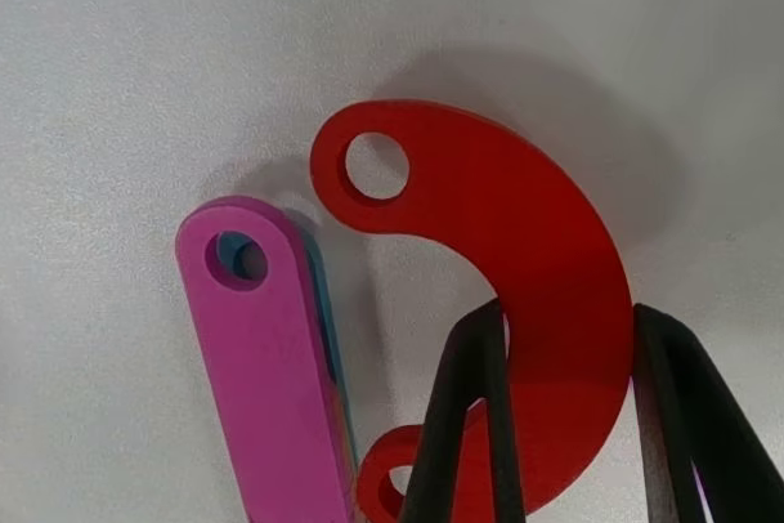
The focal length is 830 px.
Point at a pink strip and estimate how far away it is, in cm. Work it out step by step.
Position in the image: (274, 425)
Endpoints: (237, 479), (349, 450)
Size in the image = sqrt((349 - 237)^2 + (479 - 450)^2) = 116 px
Actual size: about 2.2 cm
Depth = focal length * actual size / size in the image = 830 * 2.2 / 116 = 15.7 cm
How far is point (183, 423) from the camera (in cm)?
15.8
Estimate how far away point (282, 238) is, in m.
0.125
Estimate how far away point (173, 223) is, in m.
0.137
